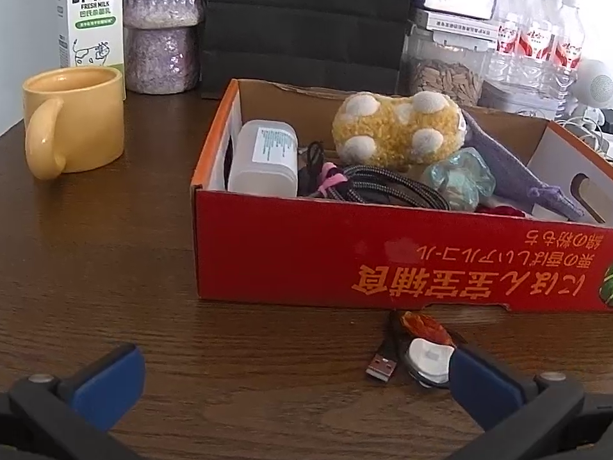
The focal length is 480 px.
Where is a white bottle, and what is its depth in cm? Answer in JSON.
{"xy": [266, 156], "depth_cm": 28.7}
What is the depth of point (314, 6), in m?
0.550
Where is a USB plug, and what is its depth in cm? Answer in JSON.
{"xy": [383, 366], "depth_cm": 22.9}
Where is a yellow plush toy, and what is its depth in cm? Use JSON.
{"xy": [397, 127], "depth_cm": 34.1}
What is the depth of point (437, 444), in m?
0.198
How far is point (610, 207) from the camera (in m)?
0.340
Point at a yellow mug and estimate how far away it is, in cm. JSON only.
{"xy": [73, 131], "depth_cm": 36.7}
